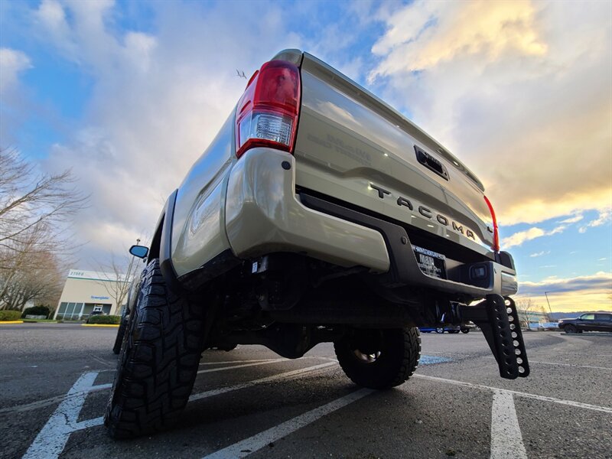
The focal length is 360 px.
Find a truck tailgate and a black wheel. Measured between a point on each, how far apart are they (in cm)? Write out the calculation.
Truck tailgate: at (383, 161), depth ≈ 187.1 cm
Black wheel: at (154, 360), depth ≈ 185.7 cm
Offset in the image plane ≈ 158.3 cm
Depth offset = 187.1 − 185.7 = 1.4 cm
Distance = √(offset in the image plane² + depth offset²) = √(158.3² + 1.4²) = 158.3 cm
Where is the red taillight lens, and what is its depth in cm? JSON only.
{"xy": [269, 109], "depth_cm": 158.7}
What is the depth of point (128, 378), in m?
1.821
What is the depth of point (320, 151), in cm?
162.6
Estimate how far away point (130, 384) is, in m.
1.812
